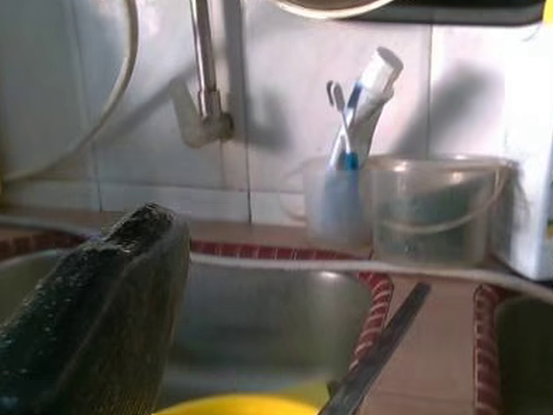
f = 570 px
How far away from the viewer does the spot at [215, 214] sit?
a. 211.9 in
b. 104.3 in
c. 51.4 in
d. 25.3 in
d. 25.3 in
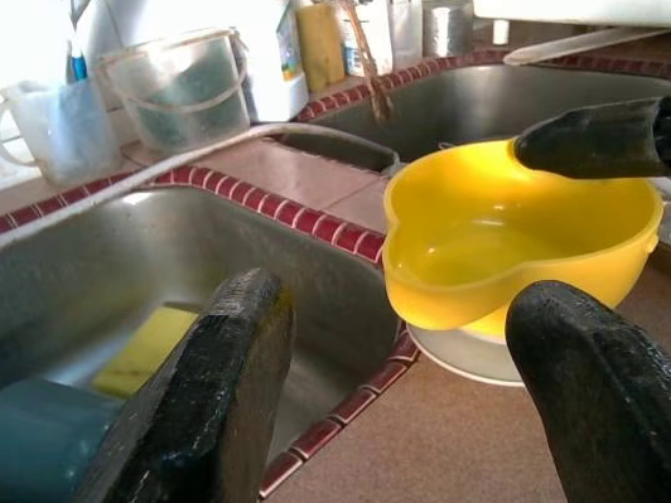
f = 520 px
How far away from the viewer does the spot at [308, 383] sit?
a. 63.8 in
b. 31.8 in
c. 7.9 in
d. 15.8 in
d. 15.8 in
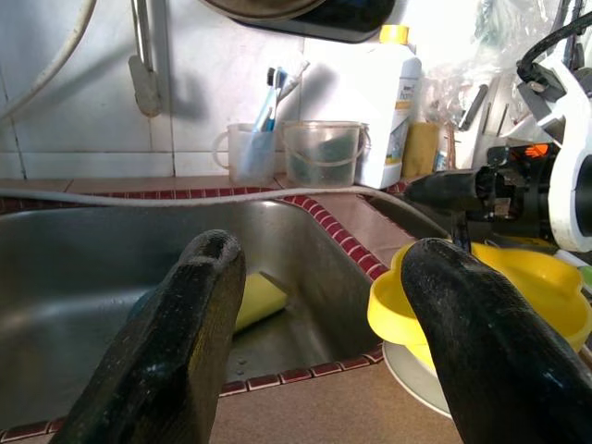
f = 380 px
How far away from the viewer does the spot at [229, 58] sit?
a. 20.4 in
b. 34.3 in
a. 20.4 in
